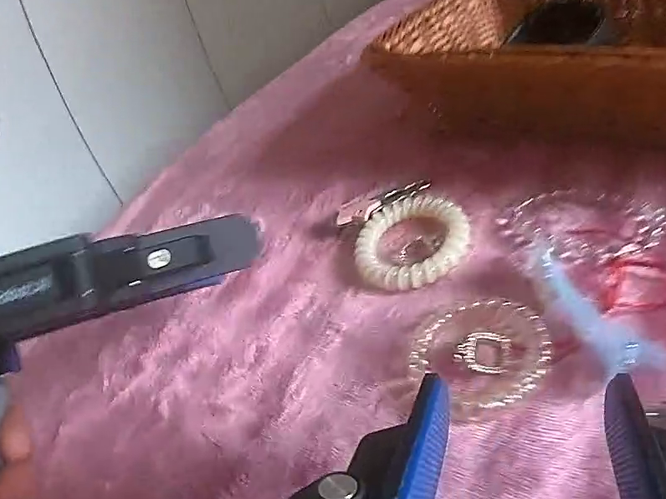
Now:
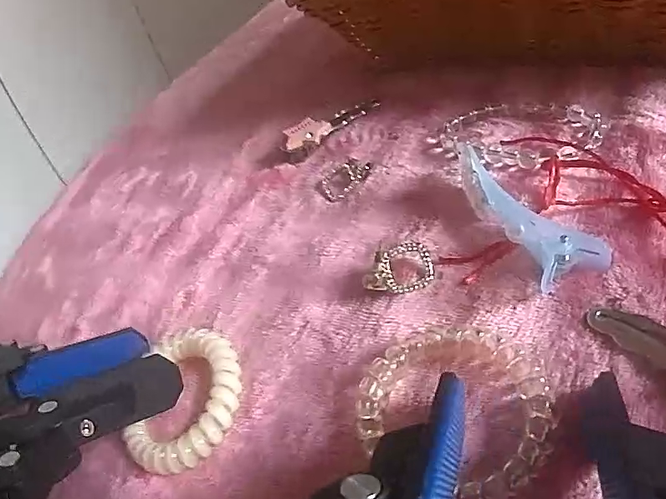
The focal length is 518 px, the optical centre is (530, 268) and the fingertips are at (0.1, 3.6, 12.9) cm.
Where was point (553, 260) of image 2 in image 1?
[617, 364]
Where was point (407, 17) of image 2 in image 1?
[479, 92]
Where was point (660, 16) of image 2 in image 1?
out of view
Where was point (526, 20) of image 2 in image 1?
[594, 107]
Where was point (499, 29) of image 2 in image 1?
[567, 112]
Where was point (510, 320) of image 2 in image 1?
[574, 415]
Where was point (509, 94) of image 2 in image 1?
[575, 177]
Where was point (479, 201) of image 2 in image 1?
[549, 295]
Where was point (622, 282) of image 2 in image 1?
out of view
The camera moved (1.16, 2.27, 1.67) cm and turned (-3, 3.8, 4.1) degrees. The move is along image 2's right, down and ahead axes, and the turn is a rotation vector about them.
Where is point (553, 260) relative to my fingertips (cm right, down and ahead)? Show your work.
Same point in image 1: (617, 364)
Lens distortion: small
Without the rotation = (617, 364) rotated by (3, -3.8, -4.1) degrees = (587, 330)
Disparity in y = 330 - 260 = 70 px
Pixels from centre = 330 - 268 = 62 px
Depth = (focal length × move down - pixels from centre × move ahead) / disparity = (518 × 2.27 - 62 × 1.67) / 70 = (1175.86 - 103.54) / 70 = 1072.32 / 70 = 15.3 cm
Right of the camera = (x - centre x) × depth / focal length = (553 - 530) × 15.3 / 518 = 0.7 cm
Down from the camera = (y - centre y) × depth / focal length = (260 - 268) × 15.3 / 518 = -0.2 cm
From the fingertips = (right, down, depth) - fingertips = (0.7, -0.2, 15.3) - (0.1, 3.6, 12.9) = (0.6, -3.8, 2.4) cm
Between the fingers? no
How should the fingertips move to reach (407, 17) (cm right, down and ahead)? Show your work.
Same point in image 1: (479, 92)
Lens distortion: too large to triangulate
Depth by eye ≈ 22.0 cm
Right of the camera ≈ -5.8 cm
Down from the camera ≈ -11.9 cm
From the fingertips = (right, down, depth) - fingertips = (-5.8, -11.9, 22.0) - (0.1, 3.6, 12.9) = (-5.9, -15.5, 9.1) cm
Between the fingers? no
